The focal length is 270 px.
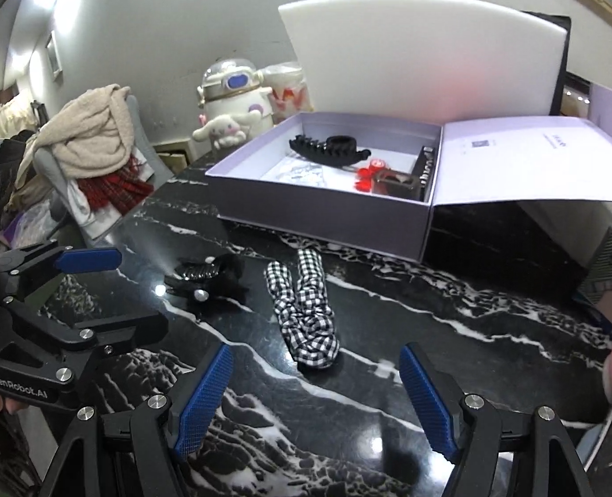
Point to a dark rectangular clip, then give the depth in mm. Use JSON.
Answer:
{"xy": [403, 183], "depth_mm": 224}

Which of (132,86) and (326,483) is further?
(132,86)

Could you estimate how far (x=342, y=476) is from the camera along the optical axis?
10.9cm

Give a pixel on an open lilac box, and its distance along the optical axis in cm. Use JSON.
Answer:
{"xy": [321, 208], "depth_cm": 22.5}

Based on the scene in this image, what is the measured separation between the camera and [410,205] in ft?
0.60

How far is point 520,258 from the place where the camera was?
20.2cm

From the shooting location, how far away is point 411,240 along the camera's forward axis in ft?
0.67

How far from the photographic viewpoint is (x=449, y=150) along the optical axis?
0.23 m

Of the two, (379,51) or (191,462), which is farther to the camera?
(379,51)

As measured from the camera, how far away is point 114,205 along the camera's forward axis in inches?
30.08

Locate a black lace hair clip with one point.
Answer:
(208, 276)

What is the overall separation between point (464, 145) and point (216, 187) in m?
0.26

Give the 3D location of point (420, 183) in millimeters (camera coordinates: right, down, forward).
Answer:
(100, -59, 223)

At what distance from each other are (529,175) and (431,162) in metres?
0.15

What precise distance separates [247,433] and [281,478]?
0.114 ft

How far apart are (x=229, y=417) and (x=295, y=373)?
5.2cm

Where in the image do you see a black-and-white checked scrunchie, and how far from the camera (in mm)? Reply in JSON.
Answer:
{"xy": [305, 306], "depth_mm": 168}

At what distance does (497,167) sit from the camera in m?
0.17

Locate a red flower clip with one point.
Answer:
(368, 175)

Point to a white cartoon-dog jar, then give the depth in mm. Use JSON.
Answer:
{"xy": [232, 105], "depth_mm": 307}

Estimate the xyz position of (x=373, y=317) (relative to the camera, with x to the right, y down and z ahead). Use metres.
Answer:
(0.048, 0.049, 0.184)

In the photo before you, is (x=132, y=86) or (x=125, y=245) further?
(x=132, y=86)

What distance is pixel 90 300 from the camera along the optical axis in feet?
0.77
